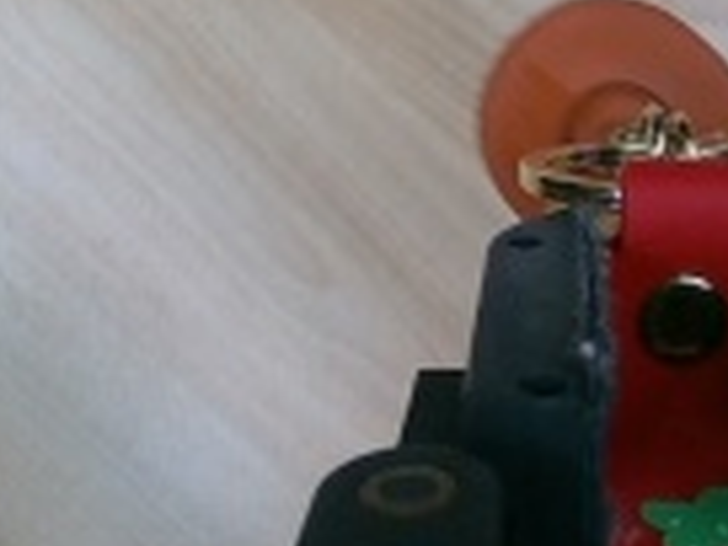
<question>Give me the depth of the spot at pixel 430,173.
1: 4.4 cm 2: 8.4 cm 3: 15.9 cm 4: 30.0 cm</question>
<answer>4</answer>
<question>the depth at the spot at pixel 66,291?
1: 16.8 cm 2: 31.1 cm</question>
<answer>2</answer>
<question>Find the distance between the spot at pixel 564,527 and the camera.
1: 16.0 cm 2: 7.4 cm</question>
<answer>2</answer>
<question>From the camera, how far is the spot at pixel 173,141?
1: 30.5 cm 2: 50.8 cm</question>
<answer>1</answer>
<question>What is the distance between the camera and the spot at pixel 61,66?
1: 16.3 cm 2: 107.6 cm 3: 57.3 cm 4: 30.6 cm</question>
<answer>4</answer>
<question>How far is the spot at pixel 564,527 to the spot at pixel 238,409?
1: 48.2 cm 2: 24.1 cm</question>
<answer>2</answer>
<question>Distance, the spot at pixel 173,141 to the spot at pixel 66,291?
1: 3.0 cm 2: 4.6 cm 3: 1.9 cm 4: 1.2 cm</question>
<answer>2</answer>
